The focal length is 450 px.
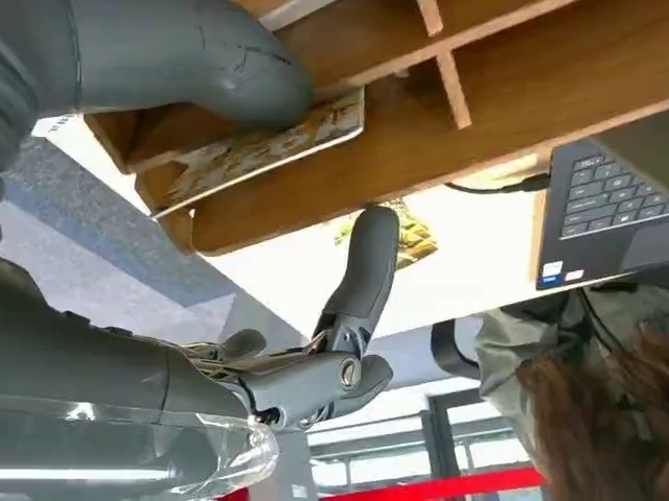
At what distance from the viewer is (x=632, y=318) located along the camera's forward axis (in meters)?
0.66

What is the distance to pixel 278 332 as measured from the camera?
4.362 ft

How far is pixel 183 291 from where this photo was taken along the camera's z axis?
1.94 meters

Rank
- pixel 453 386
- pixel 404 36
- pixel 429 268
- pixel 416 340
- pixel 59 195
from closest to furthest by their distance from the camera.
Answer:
pixel 404 36 → pixel 429 268 → pixel 59 195 → pixel 416 340 → pixel 453 386

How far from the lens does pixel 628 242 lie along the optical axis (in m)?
0.42

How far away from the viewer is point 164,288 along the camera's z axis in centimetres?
190.5

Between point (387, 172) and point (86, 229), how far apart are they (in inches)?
65.13

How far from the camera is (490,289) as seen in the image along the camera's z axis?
0.50 m

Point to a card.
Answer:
(270, 147)

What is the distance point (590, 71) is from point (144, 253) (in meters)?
1.75

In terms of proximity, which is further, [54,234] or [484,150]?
[54,234]

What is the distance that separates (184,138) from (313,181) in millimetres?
43

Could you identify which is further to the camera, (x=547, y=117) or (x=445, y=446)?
(x=445, y=446)

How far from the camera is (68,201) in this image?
1419mm

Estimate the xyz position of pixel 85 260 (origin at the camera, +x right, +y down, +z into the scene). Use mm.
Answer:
(-952, 38, 1672)

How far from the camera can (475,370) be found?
91.0 cm

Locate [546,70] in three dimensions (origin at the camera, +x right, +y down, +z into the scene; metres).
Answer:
(0.063, -0.053, 0.137)

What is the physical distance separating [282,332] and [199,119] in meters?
1.25
